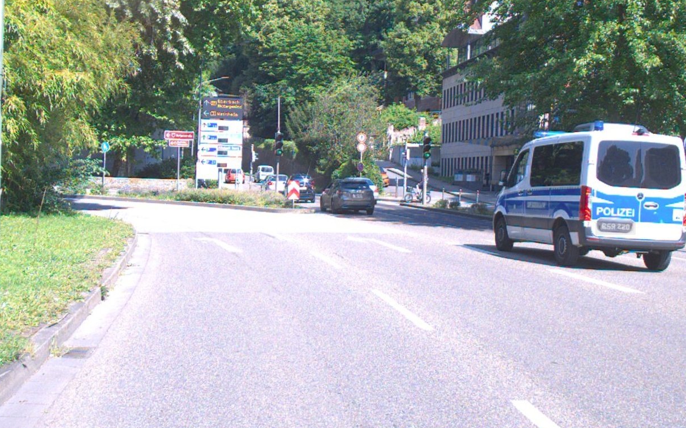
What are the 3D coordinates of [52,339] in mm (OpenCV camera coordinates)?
(-2402, 993, 7473)

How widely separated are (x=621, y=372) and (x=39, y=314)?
5.12 m

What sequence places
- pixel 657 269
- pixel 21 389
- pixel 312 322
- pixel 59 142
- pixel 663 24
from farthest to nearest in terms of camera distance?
1. pixel 663 24
2. pixel 59 142
3. pixel 657 269
4. pixel 312 322
5. pixel 21 389

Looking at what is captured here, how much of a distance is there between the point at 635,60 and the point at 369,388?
21.5 meters

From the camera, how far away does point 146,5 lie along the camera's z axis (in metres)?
32.0

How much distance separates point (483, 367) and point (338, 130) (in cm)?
5647

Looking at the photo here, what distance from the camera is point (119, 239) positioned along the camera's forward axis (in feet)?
58.9

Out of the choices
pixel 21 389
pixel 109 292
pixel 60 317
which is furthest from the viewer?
pixel 109 292

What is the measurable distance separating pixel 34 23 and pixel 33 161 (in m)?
4.23

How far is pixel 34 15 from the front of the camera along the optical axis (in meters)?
21.1

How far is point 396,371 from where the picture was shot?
7212 mm

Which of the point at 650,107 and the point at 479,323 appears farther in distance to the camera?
the point at 650,107

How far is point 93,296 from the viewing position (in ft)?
32.8

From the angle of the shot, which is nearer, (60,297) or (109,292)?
(60,297)

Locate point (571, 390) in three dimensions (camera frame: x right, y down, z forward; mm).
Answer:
(1624, 1198, 6669)

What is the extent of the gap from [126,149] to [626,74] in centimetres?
4254

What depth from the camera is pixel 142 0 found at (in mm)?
31832

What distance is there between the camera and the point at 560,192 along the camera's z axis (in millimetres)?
17006

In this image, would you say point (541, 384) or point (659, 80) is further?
point (659, 80)

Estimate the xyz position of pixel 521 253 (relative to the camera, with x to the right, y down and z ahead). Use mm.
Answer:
(3650, 766, 19081)

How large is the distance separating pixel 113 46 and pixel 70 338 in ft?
62.5

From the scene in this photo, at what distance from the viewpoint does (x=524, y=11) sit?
29015 millimetres

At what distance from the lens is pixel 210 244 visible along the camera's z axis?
1937 centimetres
